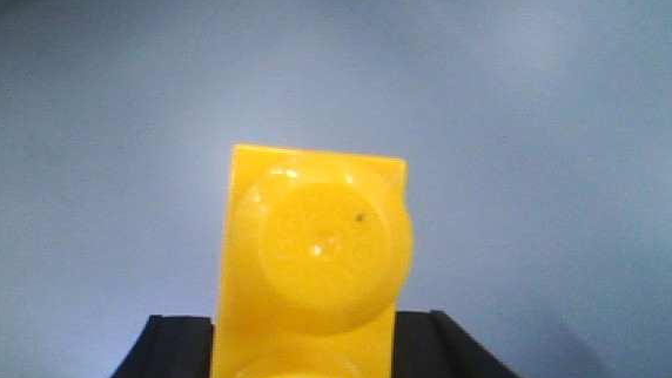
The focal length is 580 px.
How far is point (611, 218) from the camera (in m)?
1.21
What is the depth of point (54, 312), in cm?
105.7
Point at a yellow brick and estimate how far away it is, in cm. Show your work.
Pixel: (314, 279)
Edge pixels: (217, 322), (392, 332)
Apparent span = √((392 − 217)² + (332 − 322)²) = 175 px
True span ≈ 3.1 cm
Distance from the camera = focal length × true span / apparent span = 580 × 3.1 / 175 = 10.3 cm
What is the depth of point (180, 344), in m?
0.11
